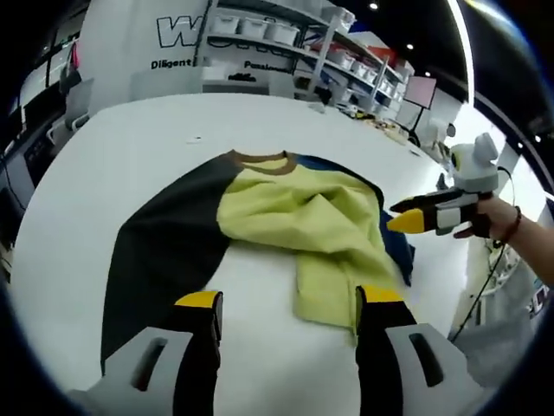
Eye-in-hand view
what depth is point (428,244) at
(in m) 0.291 m.
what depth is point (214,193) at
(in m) 0.233 m.
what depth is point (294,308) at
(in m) 0.159 m.
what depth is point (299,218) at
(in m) 0.208 m.
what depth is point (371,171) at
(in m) 0.460 m.
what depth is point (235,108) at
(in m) 0.579 m.
